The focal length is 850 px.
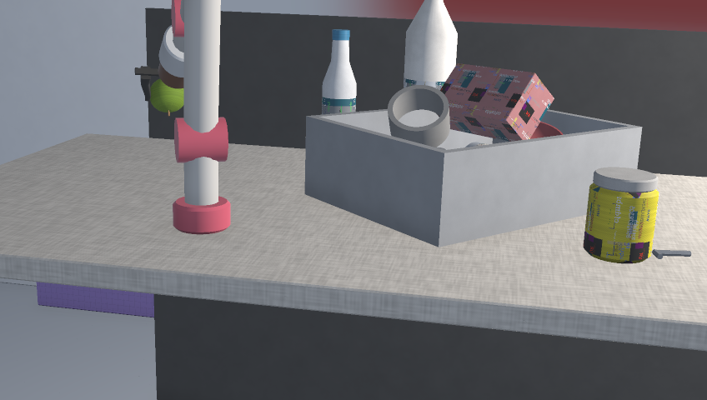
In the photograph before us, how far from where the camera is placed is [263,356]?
2.114m

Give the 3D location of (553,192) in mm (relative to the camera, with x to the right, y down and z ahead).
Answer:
(276, -10, 1176)

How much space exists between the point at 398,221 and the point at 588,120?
15.75 inches

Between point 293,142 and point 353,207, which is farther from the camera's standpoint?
point 293,142

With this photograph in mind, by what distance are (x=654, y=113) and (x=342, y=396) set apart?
988 millimetres

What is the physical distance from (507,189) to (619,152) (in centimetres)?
23.5

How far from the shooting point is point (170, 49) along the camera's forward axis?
1280mm

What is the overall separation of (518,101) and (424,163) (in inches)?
10.15

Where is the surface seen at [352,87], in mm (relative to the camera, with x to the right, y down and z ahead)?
(-2, -196, 1480)

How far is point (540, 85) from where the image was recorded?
4.164 ft

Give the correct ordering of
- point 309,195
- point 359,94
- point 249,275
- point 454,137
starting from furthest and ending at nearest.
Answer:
point 359,94 > point 454,137 > point 309,195 > point 249,275

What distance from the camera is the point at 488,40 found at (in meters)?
1.824

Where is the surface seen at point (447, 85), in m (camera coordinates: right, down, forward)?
(0.151, -0.184, 1.368)

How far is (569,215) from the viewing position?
121.0 cm

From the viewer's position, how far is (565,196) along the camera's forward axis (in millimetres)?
1194

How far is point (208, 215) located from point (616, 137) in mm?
597

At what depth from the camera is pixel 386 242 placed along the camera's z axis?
1.077 meters

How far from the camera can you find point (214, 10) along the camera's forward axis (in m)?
1.001

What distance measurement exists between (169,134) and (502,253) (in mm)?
1167

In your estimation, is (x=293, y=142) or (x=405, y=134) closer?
(x=405, y=134)

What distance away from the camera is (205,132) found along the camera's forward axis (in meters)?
1.059

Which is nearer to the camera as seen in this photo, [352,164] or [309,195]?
[352,164]

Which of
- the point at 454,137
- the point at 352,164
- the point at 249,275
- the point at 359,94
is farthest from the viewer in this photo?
the point at 359,94
